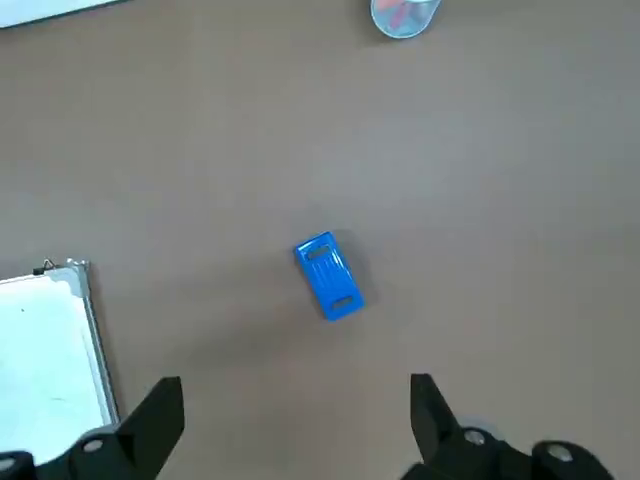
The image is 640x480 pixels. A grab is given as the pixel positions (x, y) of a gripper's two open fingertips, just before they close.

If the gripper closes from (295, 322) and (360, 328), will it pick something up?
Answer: No

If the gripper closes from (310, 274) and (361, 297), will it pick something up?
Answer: No

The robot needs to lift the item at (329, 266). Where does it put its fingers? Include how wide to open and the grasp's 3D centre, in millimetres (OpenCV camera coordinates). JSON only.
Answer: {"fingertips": [[305, 285], [355, 262]], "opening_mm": 73, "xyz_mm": [12, 43, 515]}

